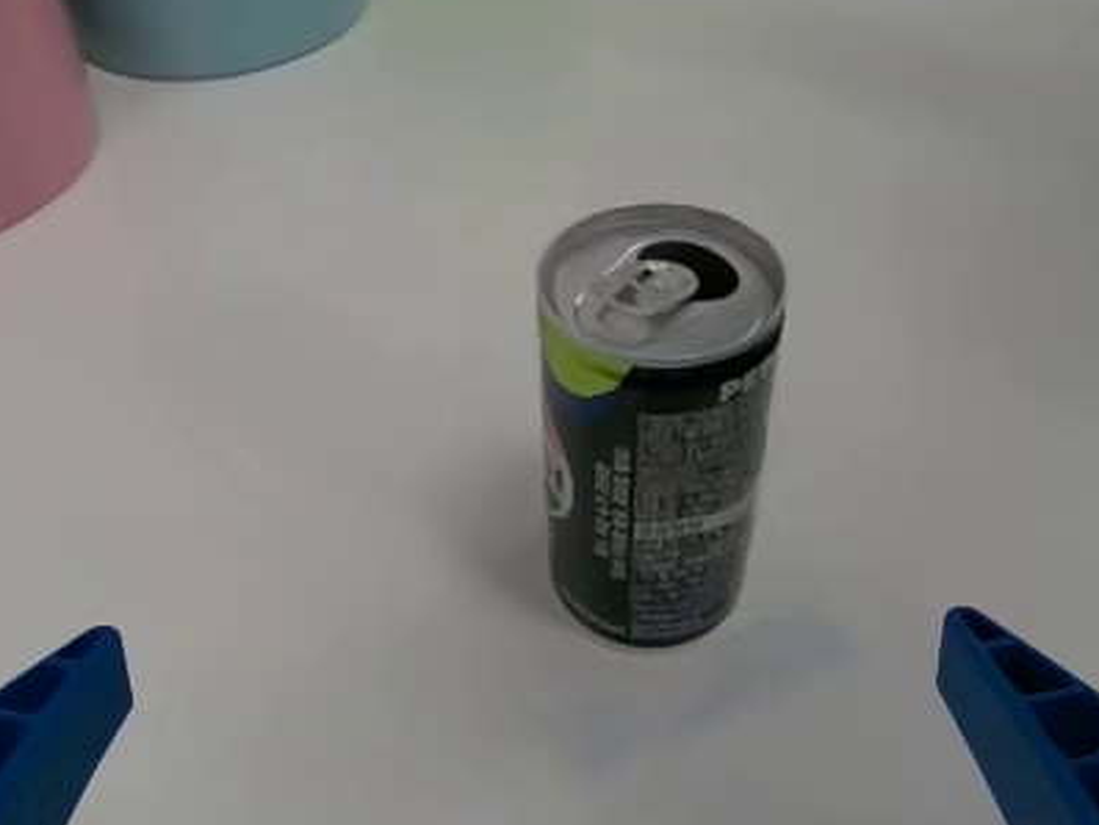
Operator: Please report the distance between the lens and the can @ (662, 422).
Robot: 22.2 centimeters.
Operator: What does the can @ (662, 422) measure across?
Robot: 5.0 centimeters.
